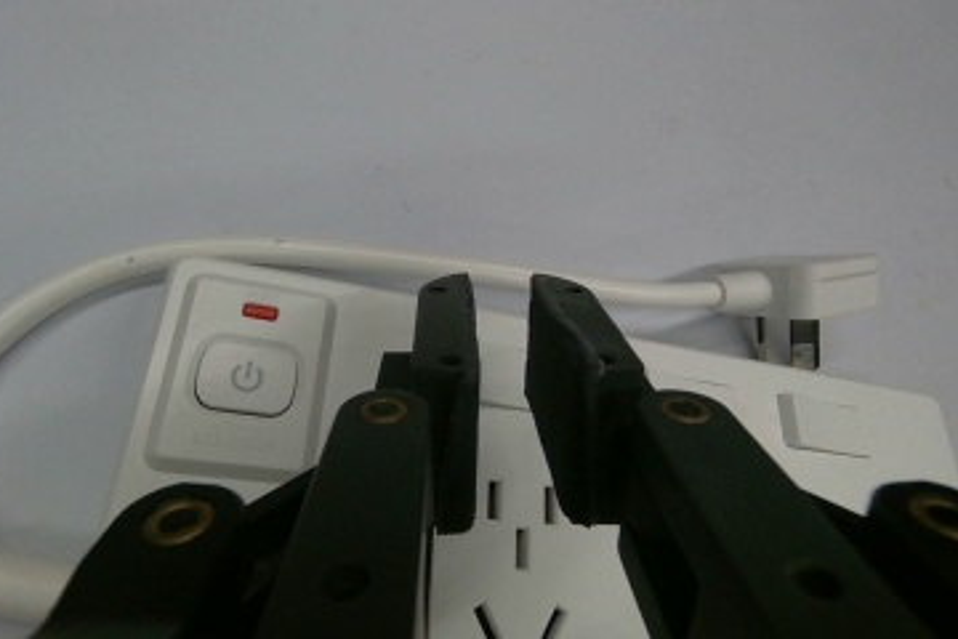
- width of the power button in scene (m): 0.017
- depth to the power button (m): 0.110
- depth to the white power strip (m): 0.114
